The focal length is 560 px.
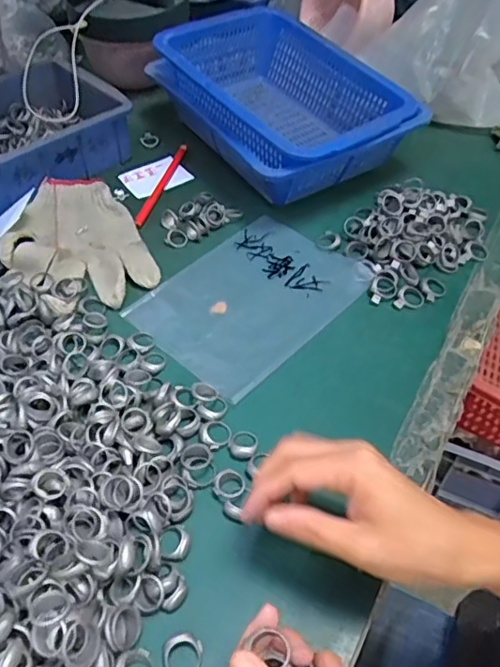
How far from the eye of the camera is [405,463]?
1.367 ft

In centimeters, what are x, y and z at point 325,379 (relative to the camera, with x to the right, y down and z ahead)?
(6.1, 3.7, 46.5)

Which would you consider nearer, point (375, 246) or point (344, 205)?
point (375, 246)

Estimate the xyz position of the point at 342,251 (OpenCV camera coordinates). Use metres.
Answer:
(0.095, -0.083, 0.571)

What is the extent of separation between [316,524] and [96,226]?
409mm

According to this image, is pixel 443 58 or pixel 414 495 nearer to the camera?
pixel 414 495

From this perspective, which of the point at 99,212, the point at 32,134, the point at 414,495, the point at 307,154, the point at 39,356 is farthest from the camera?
the point at 32,134

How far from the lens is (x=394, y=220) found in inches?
21.89

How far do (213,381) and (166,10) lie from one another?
0.561m

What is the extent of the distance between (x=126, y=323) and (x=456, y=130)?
0.513 m

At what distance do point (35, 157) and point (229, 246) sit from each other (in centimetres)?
23.5

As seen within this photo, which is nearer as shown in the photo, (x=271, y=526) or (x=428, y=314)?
(x=271, y=526)

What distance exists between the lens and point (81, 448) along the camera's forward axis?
1.371ft

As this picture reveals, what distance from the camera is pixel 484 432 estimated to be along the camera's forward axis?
3.083 feet

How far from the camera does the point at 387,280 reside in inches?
21.06

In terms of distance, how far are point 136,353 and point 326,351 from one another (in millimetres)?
163

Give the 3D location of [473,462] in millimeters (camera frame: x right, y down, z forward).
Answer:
(359, 207, 921)

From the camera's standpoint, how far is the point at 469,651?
455 mm

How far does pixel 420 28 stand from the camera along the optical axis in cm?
77.1

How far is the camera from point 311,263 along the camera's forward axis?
1.851 ft

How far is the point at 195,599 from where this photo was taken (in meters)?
0.361

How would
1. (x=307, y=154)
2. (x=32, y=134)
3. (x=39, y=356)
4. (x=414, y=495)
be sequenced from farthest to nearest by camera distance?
(x=32, y=134) → (x=307, y=154) → (x=39, y=356) → (x=414, y=495)

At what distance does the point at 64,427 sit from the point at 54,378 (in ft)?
0.141
